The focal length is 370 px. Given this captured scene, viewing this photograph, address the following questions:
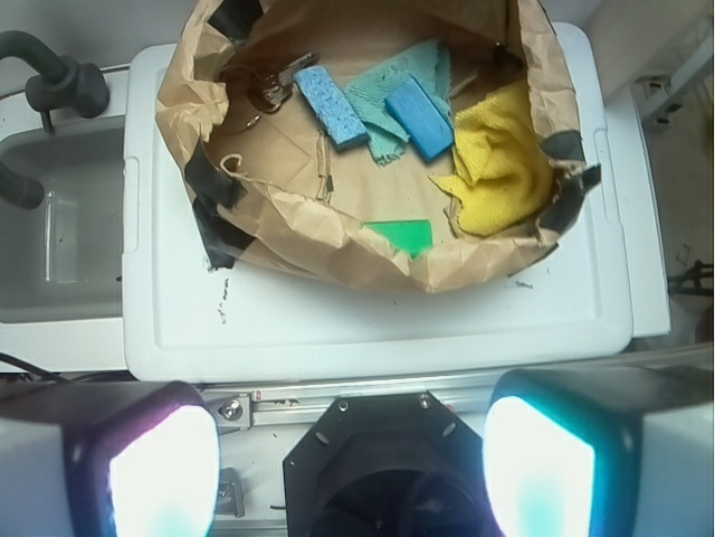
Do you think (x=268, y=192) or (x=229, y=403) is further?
(x=229, y=403)

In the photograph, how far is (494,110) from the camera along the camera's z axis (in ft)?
0.814

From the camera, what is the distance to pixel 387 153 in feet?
0.970

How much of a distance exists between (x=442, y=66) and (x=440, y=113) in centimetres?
4.2

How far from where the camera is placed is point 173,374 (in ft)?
0.927

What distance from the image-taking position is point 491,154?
0.270 meters

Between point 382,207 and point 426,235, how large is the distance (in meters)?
0.042

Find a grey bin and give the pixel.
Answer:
(56, 224)

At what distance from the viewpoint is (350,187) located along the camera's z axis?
0.981 feet

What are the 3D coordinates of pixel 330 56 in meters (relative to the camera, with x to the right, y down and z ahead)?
(-0.008, -0.181, 0.300)

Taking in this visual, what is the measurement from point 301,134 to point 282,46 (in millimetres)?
75

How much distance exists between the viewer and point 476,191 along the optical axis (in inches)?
11.25

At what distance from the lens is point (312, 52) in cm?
29.9

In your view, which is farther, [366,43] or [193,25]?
[366,43]

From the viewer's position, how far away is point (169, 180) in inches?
11.67

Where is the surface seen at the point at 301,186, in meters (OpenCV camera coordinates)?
(-0.031, -0.071, 0.298)

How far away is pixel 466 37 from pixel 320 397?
1.025 ft
